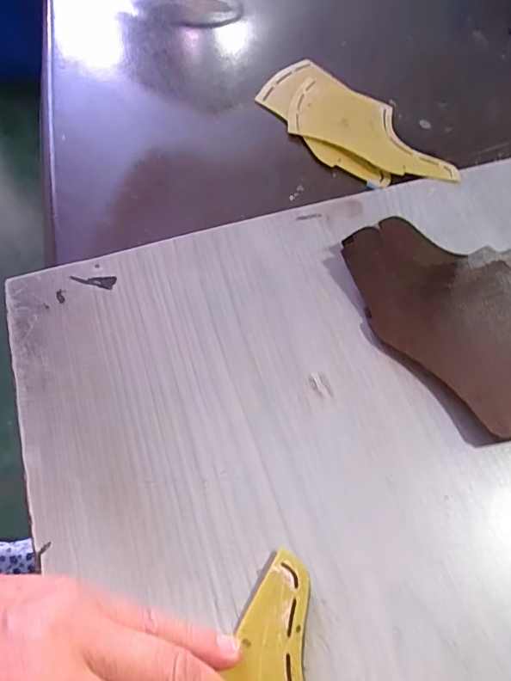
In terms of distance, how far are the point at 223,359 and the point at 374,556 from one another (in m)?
0.122

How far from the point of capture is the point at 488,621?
0.211 meters

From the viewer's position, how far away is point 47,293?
279mm

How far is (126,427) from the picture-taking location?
0.245 m

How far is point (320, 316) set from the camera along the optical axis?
0.924 ft

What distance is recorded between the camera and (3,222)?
1.450 m

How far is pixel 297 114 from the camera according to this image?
375 mm

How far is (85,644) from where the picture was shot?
0.528 ft

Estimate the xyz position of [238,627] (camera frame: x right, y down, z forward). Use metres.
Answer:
(-0.007, 0.119, 0.202)

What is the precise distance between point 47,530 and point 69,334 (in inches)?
4.00

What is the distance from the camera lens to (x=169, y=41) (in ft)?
1.402

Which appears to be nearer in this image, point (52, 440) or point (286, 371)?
point (52, 440)

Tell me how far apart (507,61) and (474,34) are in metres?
0.041

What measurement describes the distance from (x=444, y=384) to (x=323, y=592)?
0.403 ft

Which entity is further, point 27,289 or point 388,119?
point 388,119

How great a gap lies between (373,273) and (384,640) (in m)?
0.187

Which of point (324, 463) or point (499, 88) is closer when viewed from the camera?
point (324, 463)

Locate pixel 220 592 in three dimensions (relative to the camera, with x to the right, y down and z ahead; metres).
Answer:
(-0.015, 0.109, 0.211)

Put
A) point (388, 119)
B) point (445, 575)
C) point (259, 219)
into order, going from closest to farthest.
point (445, 575) < point (259, 219) < point (388, 119)

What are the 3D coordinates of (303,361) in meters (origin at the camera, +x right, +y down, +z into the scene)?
(0.026, 0.012, 0.267)

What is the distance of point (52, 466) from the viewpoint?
233 millimetres

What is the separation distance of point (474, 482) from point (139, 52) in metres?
0.427

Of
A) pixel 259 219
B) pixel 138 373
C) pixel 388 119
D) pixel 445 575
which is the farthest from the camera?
pixel 388 119
